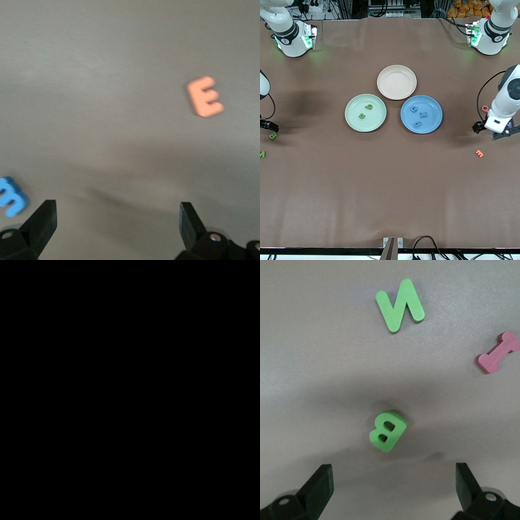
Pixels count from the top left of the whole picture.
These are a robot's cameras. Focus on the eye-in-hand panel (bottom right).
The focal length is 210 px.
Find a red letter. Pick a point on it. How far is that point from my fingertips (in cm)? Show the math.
Where the fingertips would meet: pixel (394, 467), depth ~ 16.4 cm
Red letter: pixel (498, 351), depth ~ 15.6 cm
Forward = object depth - fingertip depth = 15.6 - 16.4 = -0.8 cm
Right of the fingertips ~ 7.8 cm
Down from the fingertips ~ -8.9 cm
Total distance = sqrt(forward**2 + right**2 + down**2) = sqrt((-0.8)**2 + 7.8**2 + (-8.9)**2) = 11.9 cm
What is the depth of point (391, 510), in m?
0.192
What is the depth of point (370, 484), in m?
0.188
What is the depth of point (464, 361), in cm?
16.6
